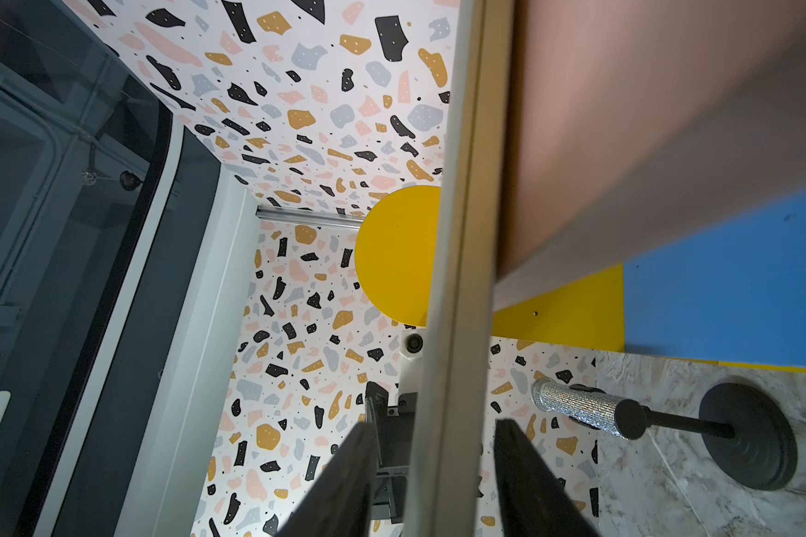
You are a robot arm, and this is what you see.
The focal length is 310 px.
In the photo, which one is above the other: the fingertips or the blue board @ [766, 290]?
the blue board @ [766, 290]
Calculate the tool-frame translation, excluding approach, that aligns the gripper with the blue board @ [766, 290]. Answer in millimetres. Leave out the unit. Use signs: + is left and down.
-274, 49
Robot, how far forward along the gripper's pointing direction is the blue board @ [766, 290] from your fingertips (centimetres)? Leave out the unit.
16.0
